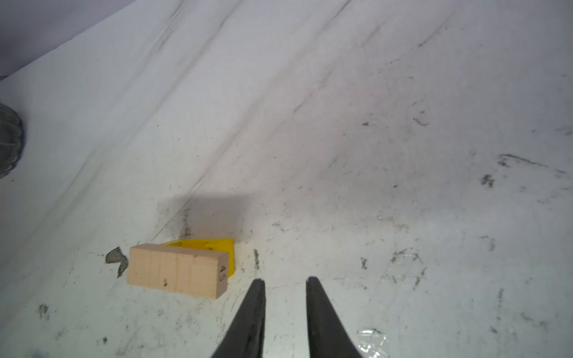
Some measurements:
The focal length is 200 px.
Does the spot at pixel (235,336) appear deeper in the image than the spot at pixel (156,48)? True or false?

False

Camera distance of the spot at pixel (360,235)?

5.9 inches

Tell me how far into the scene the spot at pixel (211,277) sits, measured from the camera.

5.1 inches

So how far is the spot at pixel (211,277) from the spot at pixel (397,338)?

5.2 inches

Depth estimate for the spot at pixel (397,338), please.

5.4 inches

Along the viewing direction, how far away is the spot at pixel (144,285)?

5.6 inches

